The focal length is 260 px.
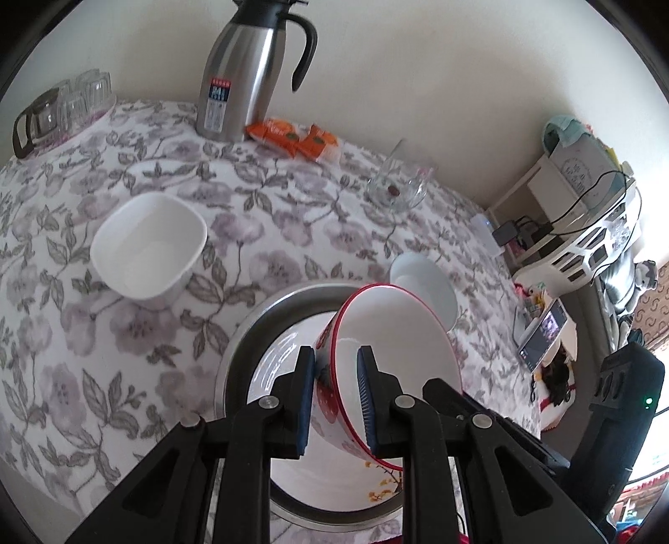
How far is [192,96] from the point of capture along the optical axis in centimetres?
37.8

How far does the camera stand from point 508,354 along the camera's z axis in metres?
0.404

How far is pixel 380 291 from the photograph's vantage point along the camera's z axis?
0.159 meters

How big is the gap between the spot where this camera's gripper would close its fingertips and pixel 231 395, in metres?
0.090

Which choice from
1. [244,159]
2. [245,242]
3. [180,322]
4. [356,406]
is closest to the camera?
[356,406]

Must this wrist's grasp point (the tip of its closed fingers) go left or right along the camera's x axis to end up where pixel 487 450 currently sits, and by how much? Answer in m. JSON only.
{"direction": "right", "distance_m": 0.043}

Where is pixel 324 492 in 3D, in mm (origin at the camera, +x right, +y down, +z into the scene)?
(-7, 161, 155)

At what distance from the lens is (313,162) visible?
408 millimetres

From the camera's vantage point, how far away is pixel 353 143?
1.749ft

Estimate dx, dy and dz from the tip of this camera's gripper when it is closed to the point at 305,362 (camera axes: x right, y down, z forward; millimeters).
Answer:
(-12, -3, -25)

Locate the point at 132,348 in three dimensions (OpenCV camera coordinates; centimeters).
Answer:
(-19.4, 5.8, 18.7)

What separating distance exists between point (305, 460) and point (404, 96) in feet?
2.086

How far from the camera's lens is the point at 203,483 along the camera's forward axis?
49 mm

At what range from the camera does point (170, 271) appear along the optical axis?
0.766 ft

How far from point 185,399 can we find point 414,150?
1.515 feet

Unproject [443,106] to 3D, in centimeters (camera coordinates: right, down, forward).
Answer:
(24.9, -41.4, 43.8)

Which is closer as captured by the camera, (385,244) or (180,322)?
(180,322)

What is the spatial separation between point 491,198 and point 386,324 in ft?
2.436

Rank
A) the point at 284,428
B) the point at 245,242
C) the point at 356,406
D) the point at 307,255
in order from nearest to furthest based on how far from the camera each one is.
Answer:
the point at 284,428, the point at 356,406, the point at 245,242, the point at 307,255

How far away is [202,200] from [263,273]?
0.134 m

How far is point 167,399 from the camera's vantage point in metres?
0.183

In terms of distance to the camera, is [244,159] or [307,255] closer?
[307,255]

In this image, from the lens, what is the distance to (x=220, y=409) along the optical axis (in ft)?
0.502

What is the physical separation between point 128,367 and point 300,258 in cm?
23.4

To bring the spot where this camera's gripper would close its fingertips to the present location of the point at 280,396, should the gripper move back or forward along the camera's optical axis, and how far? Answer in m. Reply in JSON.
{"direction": "back", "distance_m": 0.046}

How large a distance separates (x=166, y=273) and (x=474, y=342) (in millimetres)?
452
